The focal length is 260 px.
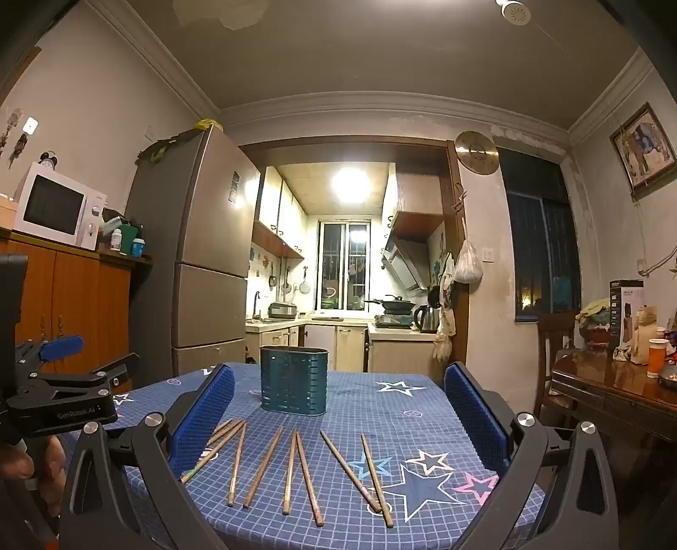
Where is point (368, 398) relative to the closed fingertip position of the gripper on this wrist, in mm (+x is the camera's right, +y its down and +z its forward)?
(79, 244, 491)

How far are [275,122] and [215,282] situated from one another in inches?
54.01

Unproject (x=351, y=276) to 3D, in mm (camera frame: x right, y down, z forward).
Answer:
(213, -174, 3871)

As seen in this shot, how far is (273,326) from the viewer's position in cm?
213.0

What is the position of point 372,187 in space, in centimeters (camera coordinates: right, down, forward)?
(41.5, -116.6, 283.8)

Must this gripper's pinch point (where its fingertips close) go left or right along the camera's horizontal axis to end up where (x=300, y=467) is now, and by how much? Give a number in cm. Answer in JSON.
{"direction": "left", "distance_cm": 5.2}

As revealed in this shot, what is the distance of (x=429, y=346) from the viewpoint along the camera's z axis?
168.2 cm

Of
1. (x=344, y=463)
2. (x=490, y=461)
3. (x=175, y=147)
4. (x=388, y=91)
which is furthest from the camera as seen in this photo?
(x=388, y=91)

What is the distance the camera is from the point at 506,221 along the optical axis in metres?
1.439

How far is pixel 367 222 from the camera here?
3844mm

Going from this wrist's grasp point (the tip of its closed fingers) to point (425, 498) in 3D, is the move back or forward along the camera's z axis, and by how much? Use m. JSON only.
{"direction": "forward", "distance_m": 0.092}

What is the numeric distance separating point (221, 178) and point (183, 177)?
0.199 m

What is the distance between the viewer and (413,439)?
38.5 cm

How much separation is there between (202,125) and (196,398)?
1409 mm

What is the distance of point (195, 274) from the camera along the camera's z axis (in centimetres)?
100.6

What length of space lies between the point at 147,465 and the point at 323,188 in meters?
3.149

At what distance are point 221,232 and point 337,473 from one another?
1.170 m

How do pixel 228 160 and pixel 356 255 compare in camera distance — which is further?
pixel 356 255

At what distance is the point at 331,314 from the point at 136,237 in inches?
120.07

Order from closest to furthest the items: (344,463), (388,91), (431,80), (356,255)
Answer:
(344,463), (431,80), (388,91), (356,255)

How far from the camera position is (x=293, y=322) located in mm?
2797

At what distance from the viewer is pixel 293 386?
51.2 centimetres

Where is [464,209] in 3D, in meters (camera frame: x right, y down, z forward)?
(0.818, -0.509, 1.474)

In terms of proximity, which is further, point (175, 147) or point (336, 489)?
point (175, 147)

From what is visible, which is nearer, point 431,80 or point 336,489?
point 336,489

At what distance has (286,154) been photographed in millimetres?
1763

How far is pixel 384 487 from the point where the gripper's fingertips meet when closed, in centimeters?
25.3
